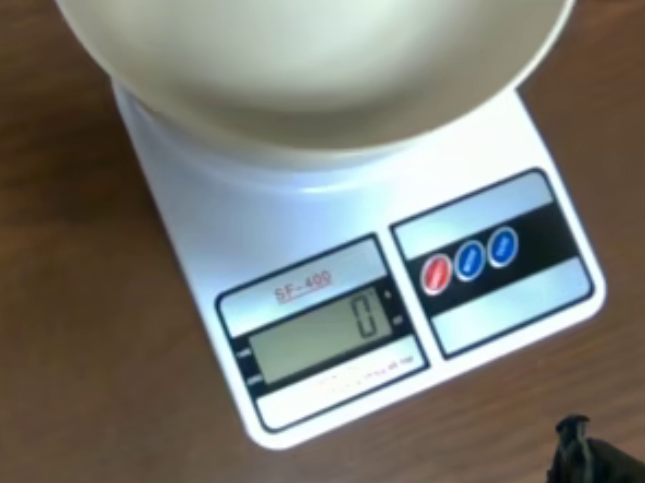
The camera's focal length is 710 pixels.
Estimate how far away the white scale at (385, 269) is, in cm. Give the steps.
Real size: about 15.0 cm
Opposite edges: (187, 275), (536, 131)
Size in the image = sqrt((536 - 187)^2 + (275 - 131)^2) = 378 px
Depth = focal length * real size / size in the image = 710 * 15.0 / 378 = 28.2 cm
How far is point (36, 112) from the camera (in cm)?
30.5
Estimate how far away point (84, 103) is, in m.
0.306
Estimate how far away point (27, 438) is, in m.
0.272
